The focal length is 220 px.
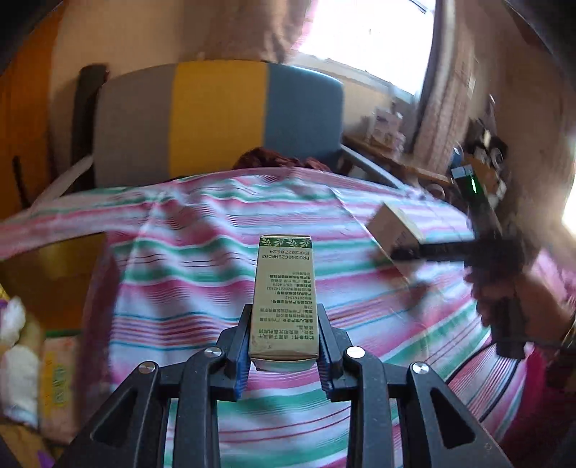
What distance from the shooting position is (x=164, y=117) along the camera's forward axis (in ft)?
2.147

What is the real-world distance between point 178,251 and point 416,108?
169.1cm

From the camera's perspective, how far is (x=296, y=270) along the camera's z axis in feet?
0.362

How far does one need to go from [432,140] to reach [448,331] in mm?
1553

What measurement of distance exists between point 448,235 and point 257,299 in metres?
0.521

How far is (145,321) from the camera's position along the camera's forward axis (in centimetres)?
17.0

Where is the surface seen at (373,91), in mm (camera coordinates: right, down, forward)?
(588, -1036, 1073)

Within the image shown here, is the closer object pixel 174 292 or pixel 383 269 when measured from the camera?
pixel 174 292

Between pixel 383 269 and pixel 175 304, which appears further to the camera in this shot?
pixel 383 269

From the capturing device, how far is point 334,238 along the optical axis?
32.5 centimetres

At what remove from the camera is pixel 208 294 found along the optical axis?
20.4 centimetres

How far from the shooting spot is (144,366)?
5.9 cm

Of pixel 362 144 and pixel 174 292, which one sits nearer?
pixel 174 292

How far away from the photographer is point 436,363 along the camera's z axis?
17.2 cm

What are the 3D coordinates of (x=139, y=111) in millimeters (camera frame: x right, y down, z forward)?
(-568, -553, 605)

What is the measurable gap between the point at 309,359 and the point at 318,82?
41.39 inches

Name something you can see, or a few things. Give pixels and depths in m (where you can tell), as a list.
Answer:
- narrow gold-tan box (284, 288): 0.104 m
- plush toy (14, 342)
- striped cloth (216, 223): 0.274 m

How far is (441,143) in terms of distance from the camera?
1.137 m
